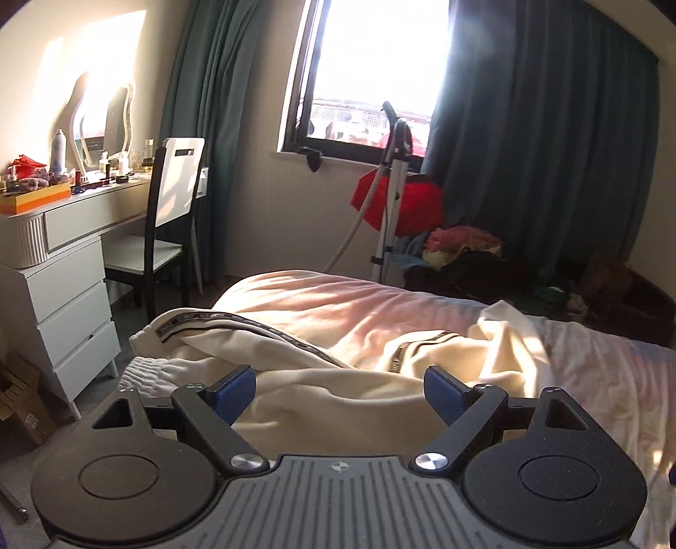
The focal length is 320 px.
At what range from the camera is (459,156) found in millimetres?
1399

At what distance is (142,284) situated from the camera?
113.8cm

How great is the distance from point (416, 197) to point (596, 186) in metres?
1.218

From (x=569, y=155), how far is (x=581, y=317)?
0.916m

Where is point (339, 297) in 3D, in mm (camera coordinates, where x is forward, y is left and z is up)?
(606, 4, -3)

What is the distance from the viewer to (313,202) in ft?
5.583

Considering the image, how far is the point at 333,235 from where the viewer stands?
5.772 ft

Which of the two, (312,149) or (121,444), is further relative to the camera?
(312,149)

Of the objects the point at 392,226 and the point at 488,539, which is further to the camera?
the point at 392,226

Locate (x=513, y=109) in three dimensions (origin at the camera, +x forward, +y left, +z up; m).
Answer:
(1.262, -0.901, 0.975)

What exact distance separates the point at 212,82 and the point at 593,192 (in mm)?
2283

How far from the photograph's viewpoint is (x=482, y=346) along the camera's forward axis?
364mm

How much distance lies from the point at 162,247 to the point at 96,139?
67.2 centimetres

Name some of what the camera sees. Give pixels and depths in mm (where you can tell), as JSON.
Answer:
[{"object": "bed", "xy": [599, 372], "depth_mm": 533}, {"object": "window", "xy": [372, 71]}, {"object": "cream track pants", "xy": [295, 367]}, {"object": "dresser", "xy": [63, 295]}]

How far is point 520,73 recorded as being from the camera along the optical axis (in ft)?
3.800

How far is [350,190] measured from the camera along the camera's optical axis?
5.386 feet

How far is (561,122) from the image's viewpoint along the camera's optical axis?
1.218 meters
